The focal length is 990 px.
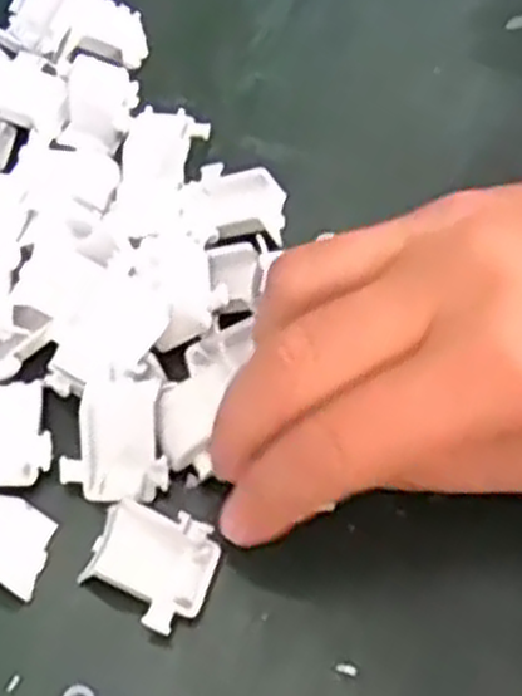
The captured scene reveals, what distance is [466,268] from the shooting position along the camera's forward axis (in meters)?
0.23

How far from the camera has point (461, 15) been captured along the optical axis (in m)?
0.37

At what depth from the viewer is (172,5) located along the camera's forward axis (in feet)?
1.22

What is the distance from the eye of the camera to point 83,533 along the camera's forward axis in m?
0.28

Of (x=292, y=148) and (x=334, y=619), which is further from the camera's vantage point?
(x=292, y=148)

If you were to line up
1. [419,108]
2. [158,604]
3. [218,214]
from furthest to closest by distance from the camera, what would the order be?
[419,108] → [218,214] → [158,604]

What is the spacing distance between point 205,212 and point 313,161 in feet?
0.15

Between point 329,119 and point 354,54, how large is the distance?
3.3cm

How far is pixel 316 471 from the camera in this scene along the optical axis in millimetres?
234

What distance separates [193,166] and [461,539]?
14.5cm

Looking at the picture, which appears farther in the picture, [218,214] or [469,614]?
[218,214]

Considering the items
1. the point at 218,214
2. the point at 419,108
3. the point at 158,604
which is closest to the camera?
the point at 158,604

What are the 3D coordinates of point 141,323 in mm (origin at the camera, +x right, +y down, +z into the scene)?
(-35, -7, 287)

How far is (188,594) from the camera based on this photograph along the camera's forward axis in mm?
262

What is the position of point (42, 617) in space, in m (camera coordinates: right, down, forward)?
(-0.057, 0.070, 0.264)

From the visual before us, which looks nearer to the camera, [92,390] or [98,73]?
[92,390]

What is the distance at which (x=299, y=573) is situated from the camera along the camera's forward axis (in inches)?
10.71

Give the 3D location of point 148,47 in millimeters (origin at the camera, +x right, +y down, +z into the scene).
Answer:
(-42, -112, 360)

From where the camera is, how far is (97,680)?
25.7 centimetres

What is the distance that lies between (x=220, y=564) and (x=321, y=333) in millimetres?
74

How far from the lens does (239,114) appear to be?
351 mm

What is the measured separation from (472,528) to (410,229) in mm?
88

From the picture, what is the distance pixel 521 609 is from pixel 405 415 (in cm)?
7.9
